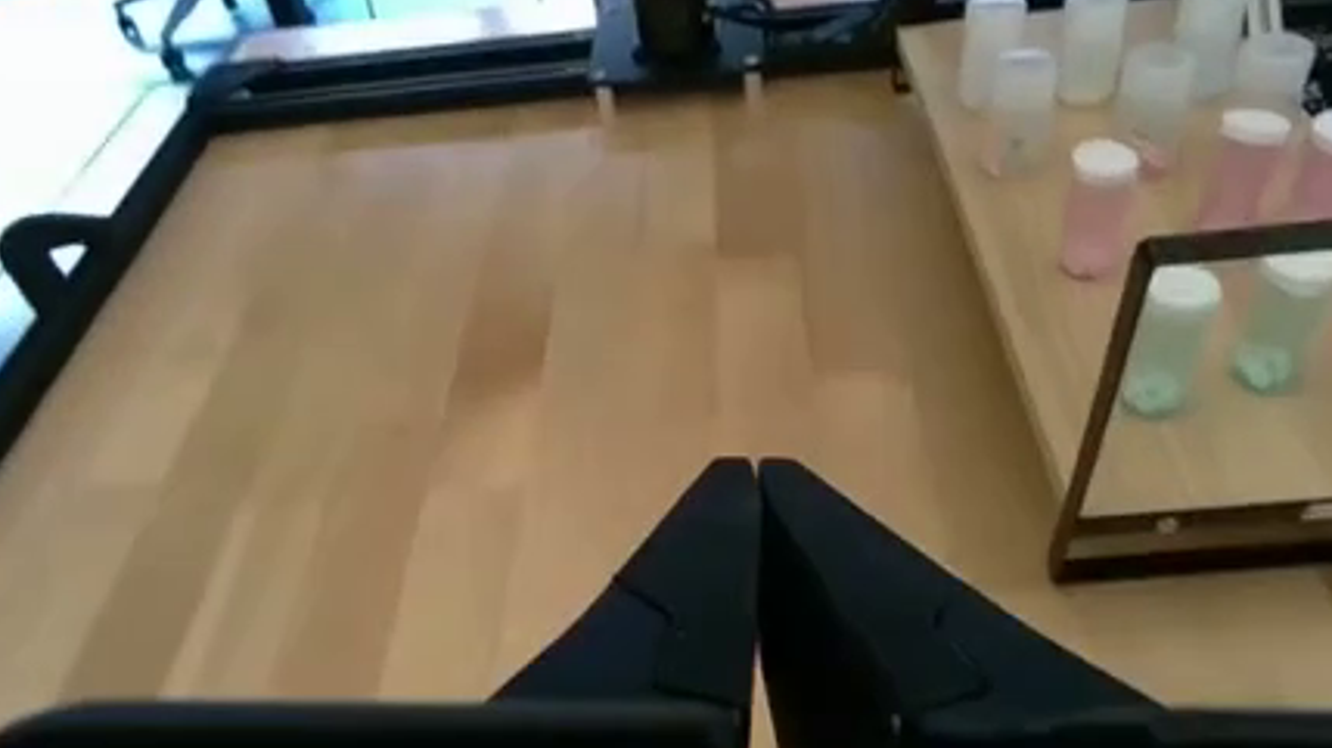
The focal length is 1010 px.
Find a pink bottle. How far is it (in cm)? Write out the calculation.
Location: (1103, 159)
Edge pixels: (1090, 276), (1108, 141)
Span in pixels = sqrt((1108 - 1090)^2 + (276 - 141)^2) = 136 px
Actual span: about 6.4 cm
Distance = focal length * actual span / span in pixels = 1010 * 6.4 / 136 = 47.5 cm
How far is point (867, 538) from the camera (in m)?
0.083
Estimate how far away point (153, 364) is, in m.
0.580
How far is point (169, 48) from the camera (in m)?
3.051
